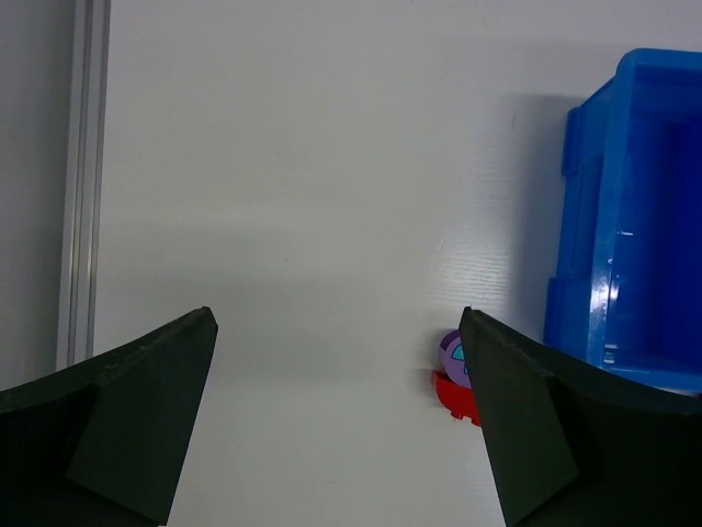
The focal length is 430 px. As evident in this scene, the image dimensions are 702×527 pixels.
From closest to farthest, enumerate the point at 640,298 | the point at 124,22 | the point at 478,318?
the point at 478,318
the point at 640,298
the point at 124,22

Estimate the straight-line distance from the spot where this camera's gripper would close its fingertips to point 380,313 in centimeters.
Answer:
19.7

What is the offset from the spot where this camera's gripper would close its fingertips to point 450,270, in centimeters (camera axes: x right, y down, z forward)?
(8.2, -1.3, 19.1)

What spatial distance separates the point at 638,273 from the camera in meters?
0.329

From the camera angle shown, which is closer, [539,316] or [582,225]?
[582,225]

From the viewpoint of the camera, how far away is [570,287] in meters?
0.297

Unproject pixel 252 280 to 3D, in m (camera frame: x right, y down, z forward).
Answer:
(-0.083, 0.013, 0.349)

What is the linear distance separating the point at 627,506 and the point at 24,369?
474mm

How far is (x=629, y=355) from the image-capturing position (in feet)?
1.048

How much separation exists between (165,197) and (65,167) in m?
0.132

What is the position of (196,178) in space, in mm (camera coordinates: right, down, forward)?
(-131, -71, 354)

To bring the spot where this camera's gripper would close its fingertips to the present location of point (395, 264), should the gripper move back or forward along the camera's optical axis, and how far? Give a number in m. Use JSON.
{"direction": "forward", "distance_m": 0.194}

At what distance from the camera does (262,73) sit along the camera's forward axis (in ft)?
1.157

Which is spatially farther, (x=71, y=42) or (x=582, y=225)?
(x=71, y=42)

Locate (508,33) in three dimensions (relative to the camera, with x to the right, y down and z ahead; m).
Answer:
(0.123, -0.185, 0.343)

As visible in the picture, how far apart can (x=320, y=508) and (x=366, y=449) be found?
0.061m

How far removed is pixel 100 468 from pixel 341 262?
0.268 metres

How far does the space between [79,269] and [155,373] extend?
1.028ft

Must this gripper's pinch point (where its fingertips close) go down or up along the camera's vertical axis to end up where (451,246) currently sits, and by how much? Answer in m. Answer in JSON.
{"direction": "up", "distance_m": 0.032}

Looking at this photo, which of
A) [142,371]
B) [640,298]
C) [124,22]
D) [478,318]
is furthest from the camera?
[124,22]

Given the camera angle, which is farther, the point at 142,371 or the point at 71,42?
the point at 71,42

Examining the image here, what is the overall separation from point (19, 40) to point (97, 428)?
1.436 feet

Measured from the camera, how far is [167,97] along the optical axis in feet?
1.170

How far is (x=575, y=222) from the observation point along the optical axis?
0.992ft

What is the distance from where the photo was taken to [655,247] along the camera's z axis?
0.328 meters

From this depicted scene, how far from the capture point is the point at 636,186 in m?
0.329

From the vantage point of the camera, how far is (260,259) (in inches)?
13.76
